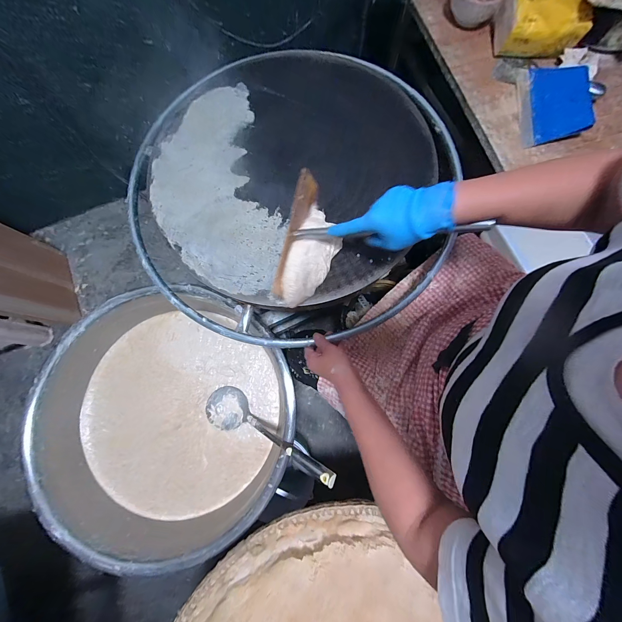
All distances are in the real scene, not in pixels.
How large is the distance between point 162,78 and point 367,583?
143.3 cm

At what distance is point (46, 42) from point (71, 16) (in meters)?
0.10

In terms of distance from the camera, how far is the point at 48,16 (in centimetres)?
64.8

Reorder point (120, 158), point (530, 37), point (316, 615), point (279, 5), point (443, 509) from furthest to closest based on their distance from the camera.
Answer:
point (120, 158)
point (279, 5)
point (530, 37)
point (316, 615)
point (443, 509)

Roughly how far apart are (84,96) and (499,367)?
1.27m

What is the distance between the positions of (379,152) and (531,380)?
51.8 cm

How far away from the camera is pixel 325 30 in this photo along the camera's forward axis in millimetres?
847

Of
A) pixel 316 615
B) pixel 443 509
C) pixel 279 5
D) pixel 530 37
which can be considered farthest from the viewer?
pixel 279 5

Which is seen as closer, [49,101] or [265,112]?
[265,112]

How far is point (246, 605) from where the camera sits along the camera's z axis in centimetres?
49.2

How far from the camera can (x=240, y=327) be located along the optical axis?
0.52 meters

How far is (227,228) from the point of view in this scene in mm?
520

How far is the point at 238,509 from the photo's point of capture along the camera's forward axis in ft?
1.99

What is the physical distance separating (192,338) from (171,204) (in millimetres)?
359

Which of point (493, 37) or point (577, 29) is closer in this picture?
point (577, 29)

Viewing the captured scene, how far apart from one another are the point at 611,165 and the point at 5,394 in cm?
169.6

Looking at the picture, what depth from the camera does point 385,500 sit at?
33.4 cm

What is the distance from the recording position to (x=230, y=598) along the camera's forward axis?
50.6cm

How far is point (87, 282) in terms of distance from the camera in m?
1.10

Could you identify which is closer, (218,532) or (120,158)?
(218,532)

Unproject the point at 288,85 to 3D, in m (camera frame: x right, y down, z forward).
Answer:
(-0.048, -0.487, 0.576)

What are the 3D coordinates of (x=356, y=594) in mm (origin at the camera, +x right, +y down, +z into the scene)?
(87, 540, 508)

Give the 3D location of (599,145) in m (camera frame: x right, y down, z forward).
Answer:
(0.590, -0.340, 0.546)
